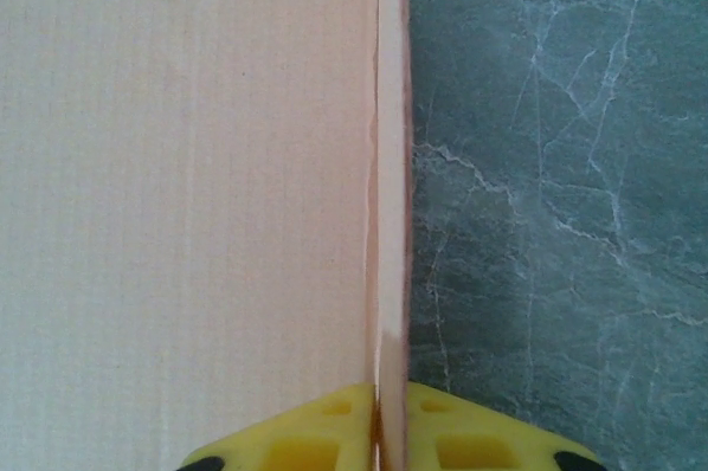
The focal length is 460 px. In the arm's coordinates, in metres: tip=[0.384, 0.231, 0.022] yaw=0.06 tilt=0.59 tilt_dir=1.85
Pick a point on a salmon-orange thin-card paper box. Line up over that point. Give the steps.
Salmon-orange thin-card paper box: pixel (204, 111)
Going straight down, the gripper lands at: (385, 403)
Offset right in the picture ≈ -0.042 m
Offset up in the picture ≈ 0.064 m
Picture right, in the arm's axes = (cos(yaw), sin(yaw)) = (cos(0.06), sin(0.06)) = (0.998, 0.060)
Picture up, in the arm's axes = (-sin(yaw), cos(yaw)) = (-0.060, 0.998)
Move = offset right × picture right + offset up × picture up = -0.042 × (0.998, 0.060) + 0.064 × (-0.060, 0.998) = (-0.046, 0.061) m
Target = tip + move = (0.384, 0.231) + (-0.046, 0.061) = (0.338, 0.292) m
Length of the move = √((-0.046)² + 0.061²) = 0.076 m
Already lined up (within 0.02 m)? 0.076 ≥ 0.02, so no
